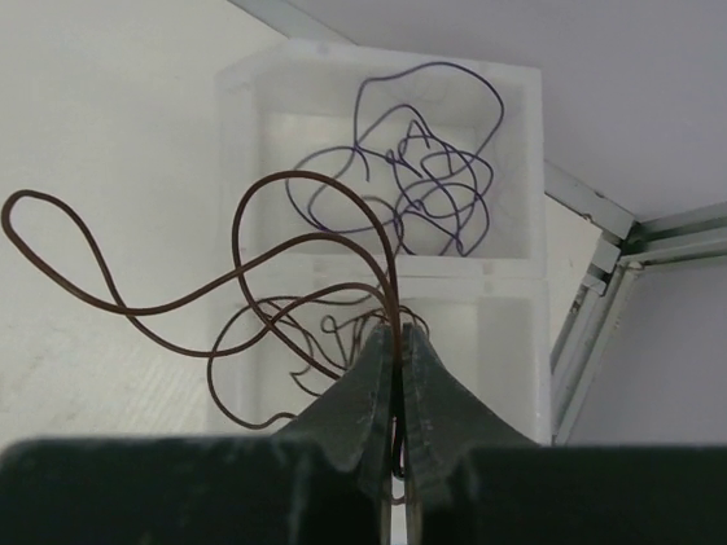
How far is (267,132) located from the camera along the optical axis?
360 millimetres

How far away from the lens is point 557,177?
1.353ft

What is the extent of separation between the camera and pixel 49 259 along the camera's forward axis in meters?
0.34

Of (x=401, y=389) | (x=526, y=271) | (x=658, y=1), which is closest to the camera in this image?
(x=401, y=389)

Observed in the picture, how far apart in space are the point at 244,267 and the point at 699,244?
11.75 inches

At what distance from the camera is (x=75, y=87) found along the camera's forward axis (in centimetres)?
34.7

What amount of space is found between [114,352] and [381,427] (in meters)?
0.29

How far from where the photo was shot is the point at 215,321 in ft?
1.13

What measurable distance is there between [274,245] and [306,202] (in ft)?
0.11

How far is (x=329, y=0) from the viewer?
36.1 centimetres

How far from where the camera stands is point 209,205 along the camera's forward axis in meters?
0.35

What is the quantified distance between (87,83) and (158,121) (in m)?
0.05

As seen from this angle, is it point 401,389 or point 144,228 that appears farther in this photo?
point 144,228

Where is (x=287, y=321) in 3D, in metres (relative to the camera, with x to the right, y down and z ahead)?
(-0.046, 0.030, 0.349)

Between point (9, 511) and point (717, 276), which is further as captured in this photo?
point (717, 276)

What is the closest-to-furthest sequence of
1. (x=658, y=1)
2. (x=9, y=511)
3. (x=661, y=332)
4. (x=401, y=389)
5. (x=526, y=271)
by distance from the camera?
(x=9, y=511) < (x=401, y=389) < (x=658, y=1) < (x=526, y=271) < (x=661, y=332)

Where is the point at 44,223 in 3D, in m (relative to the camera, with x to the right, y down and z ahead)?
(-0.184, -0.029, 0.336)

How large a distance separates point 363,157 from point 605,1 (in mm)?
169

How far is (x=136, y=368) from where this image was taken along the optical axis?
0.34 meters

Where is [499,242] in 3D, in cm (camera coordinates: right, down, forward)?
(8.5, -1.9, 34.4)

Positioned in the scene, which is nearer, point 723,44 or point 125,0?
point 723,44

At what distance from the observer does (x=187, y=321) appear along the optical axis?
0.34 metres

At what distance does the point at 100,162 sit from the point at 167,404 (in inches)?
5.90
